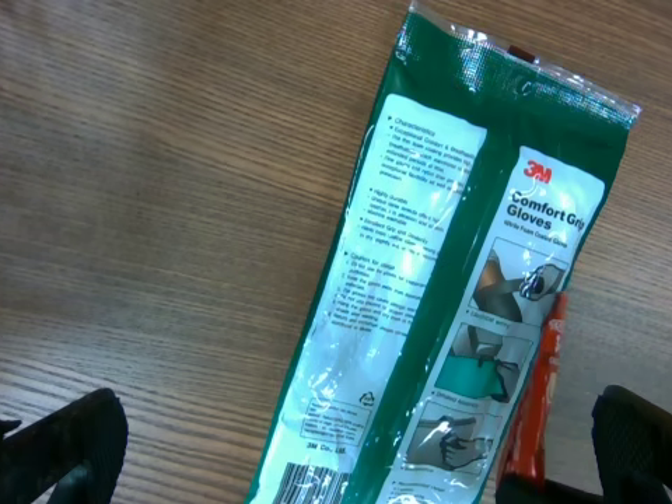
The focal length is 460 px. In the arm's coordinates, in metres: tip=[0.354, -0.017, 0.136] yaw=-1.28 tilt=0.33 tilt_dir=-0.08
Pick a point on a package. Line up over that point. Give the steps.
Package: at (496, 135)
Spot straight below the gripper: (326, 280)
Offset right in the picture ≈ 0.083 m
Offset up in the picture ≈ 0.073 m
Picture right, in the arm's axes = (cos(yaw), sin(yaw)) = (cos(-1.28), sin(-1.28)) = (0.287, -0.958)
Picture up, in the arm's axes = (-sin(yaw), cos(yaw)) = (0.958, 0.287)
Move = offset right × picture right + offset up × picture up = 0.083 × (0.287, -0.958) + 0.073 × (0.958, 0.287) = (0.094, -0.059) m
New position = tip + move = (0.354, -0.017) + (0.094, -0.059) = (0.448, -0.076) m
Distance to move = √(0.094² + (-0.059)²) = 0.111 m
Already lined up (within 0.02 m)? 0.111 ≥ 0.02, so no
